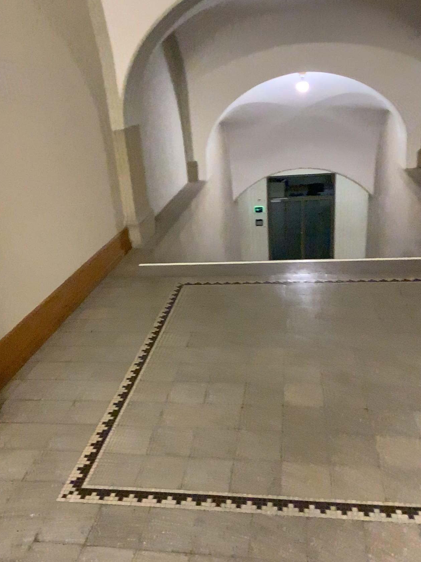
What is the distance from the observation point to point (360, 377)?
2820mm

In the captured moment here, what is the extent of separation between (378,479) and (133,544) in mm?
986

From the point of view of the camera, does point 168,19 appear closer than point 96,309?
No

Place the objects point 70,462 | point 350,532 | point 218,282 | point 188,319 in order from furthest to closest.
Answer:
1. point 218,282
2. point 188,319
3. point 70,462
4. point 350,532

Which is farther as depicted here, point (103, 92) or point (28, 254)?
point (103, 92)

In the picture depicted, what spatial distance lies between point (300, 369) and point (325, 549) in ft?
3.90

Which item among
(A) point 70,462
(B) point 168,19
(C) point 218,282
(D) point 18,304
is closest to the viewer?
(A) point 70,462

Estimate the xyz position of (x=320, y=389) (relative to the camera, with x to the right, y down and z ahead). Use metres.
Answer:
(0.57, 0.56, 2.74)

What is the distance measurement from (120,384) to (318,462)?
1.20 m

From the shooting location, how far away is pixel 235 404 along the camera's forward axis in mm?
2681

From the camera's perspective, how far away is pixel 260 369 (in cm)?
297

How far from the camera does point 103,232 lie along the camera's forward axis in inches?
187

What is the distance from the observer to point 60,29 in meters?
3.91

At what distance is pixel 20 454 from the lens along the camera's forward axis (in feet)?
7.94

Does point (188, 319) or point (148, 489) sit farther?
point (188, 319)

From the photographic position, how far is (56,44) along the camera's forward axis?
151 inches

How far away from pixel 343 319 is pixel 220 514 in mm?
1781

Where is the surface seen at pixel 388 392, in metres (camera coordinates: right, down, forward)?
(0.89, 0.56, 2.68)

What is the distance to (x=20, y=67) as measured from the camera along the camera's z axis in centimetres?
333

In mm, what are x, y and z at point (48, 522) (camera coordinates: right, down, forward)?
(-626, 931, 2028)

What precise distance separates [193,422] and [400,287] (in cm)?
210

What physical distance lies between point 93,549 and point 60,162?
9.19ft

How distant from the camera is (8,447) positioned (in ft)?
8.13
